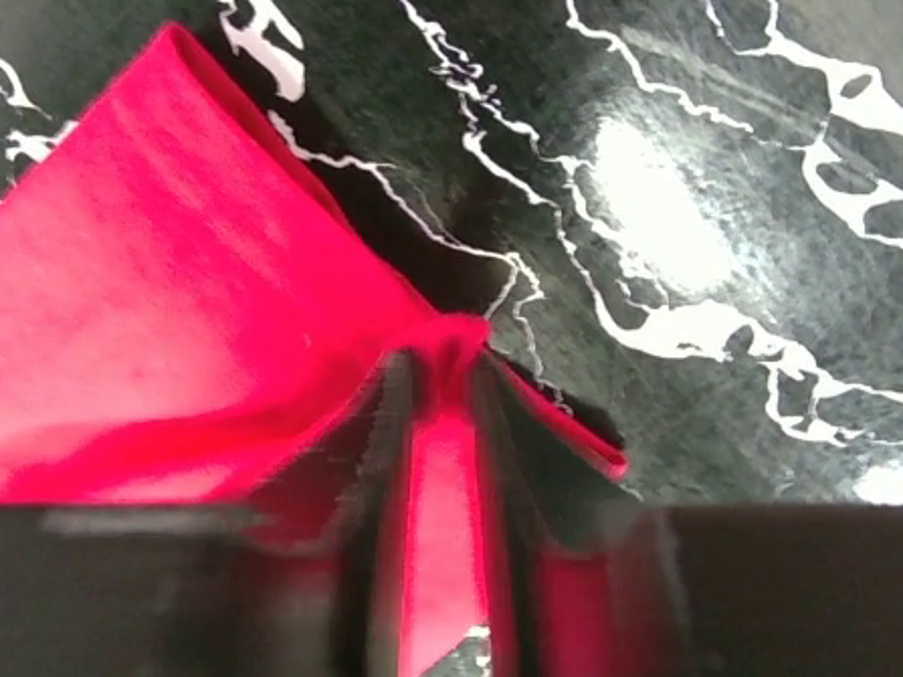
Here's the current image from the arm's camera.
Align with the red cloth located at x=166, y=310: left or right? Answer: Left.
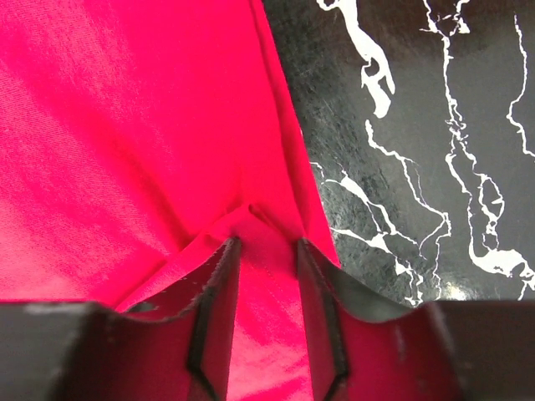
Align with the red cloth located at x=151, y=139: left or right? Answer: Left.
